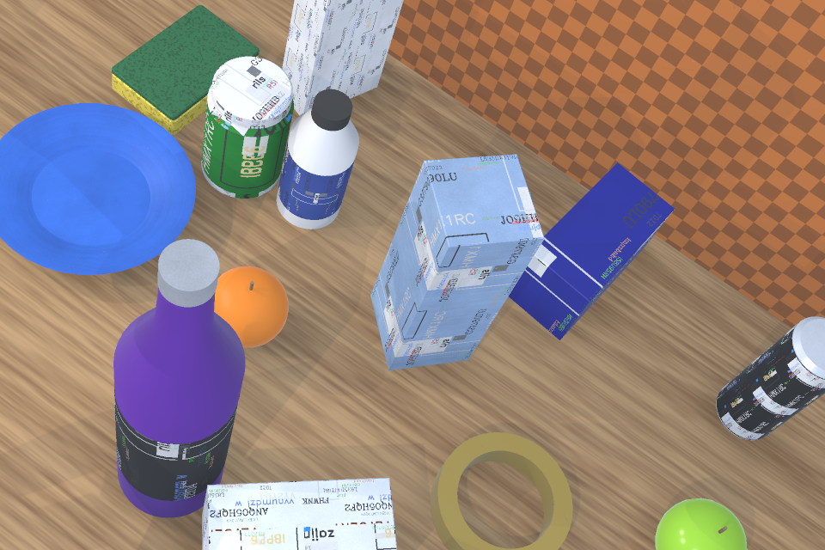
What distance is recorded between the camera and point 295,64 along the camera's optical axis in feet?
3.074

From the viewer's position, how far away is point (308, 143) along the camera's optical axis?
32.73 inches

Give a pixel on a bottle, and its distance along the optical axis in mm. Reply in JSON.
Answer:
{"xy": [318, 161], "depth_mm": 836}

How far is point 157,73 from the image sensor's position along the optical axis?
92.8 cm

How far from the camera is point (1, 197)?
0.852 meters

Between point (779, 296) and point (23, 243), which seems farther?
point (779, 296)

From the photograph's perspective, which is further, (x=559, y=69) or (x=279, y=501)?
(x=559, y=69)

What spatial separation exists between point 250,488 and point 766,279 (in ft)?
3.002

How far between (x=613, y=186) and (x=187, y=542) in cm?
45.3

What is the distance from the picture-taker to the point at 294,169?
0.857m

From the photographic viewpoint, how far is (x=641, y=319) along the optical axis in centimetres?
94.8

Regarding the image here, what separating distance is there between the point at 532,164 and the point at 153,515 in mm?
469

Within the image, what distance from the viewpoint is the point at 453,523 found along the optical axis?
31.20 inches

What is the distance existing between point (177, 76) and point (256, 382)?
28.4 centimetres

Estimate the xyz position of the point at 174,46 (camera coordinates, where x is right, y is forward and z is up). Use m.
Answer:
(-0.209, 0.946, 0.200)

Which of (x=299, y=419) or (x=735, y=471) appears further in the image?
(x=735, y=471)

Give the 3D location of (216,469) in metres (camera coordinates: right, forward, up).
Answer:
(-0.133, 0.729, -0.132)

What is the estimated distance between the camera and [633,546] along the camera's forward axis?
84.1 centimetres

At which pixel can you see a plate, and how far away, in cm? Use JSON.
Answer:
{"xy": [92, 188], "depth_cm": 88.6}
